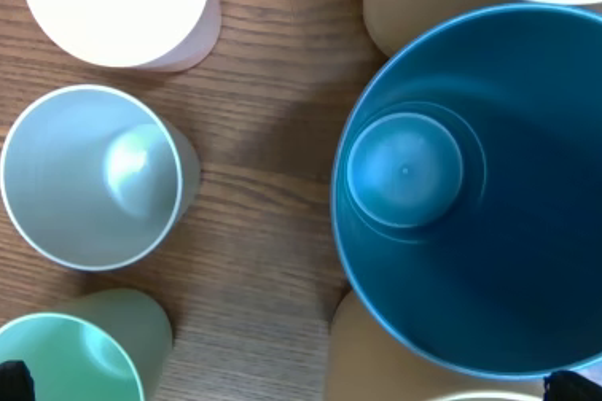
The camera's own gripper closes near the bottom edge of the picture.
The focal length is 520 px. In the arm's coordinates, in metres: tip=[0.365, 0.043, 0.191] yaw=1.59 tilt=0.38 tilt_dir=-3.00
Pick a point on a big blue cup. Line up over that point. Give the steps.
Big blue cup: pixel (524, 182)
Where the gripper would land: (306, 238)
Error right in the image: about 0.092 m
Error up in the image: about 0.035 m
Image right, in the arm's axes = (cos(yaw), sin(yaw)) = (cos(1.59), sin(1.59)) = (-0.019, 1.000)
Image up, in the arm's axes = (-sin(yaw), cos(yaw)) = (-1.000, -0.019)
Move = error right * image right + error up * image up = 0.092 * (-0.019, 1.000) + 0.035 * (-1.000, -0.019) = (-0.037, 0.091) m
Target = tip + move = (0.365, 0.043) + (-0.037, 0.091) = (0.328, 0.134) m
Length of the move = sqrt((-0.037)^2 + 0.091^2) = 0.098 m
Lined up already (within 0.02 m)? 0.098 >= 0.02, so no
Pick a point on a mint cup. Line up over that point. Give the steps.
Mint cup: pixel (93, 347)
Where the gripper would land: (306, 238)
Error right in the image: about -0.124 m
Error up in the image: about -0.068 m
Image right, in the arm's axes = (cos(yaw), sin(yaw)) = (cos(1.59), sin(1.59)) = (-0.019, 1.000)
Image up, in the arm's axes = (-sin(yaw), cos(yaw)) = (-1.000, -0.019)
Move = error right * image right + error up * image up = -0.124 * (-0.019, 1.000) + (-0.068) * (-1.000, -0.019) = (0.070, -0.123) m
Target = tip + move = (0.365, 0.043) + (0.070, -0.123) = (0.435, -0.080) m
Length of the move = sqrt(0.070^2 + (-0.123)^2) = 0.142 m
Lined up already (within 0.02 m)? 0.142 >= 0.02, so no
